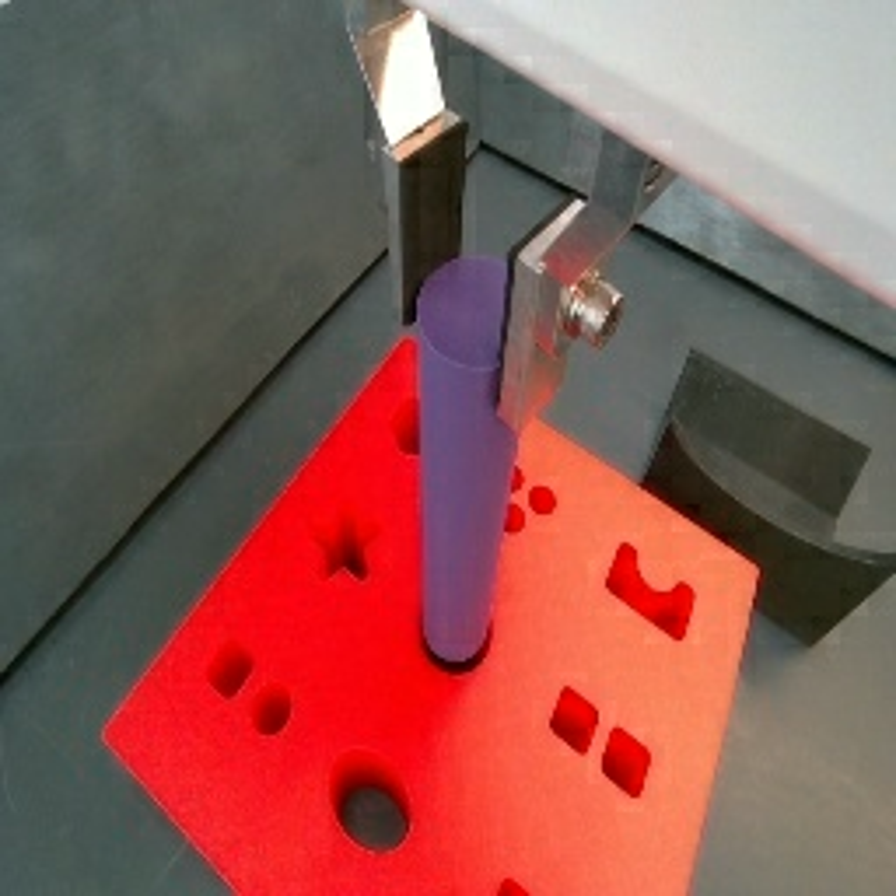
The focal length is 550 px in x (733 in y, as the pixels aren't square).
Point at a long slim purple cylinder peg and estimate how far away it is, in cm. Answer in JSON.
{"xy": [467, 453], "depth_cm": 16.3}
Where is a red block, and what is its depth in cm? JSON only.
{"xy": [579, 754], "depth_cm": 23.7}
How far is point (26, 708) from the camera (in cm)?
27.9
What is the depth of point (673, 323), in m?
0.443
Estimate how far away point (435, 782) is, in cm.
22.8
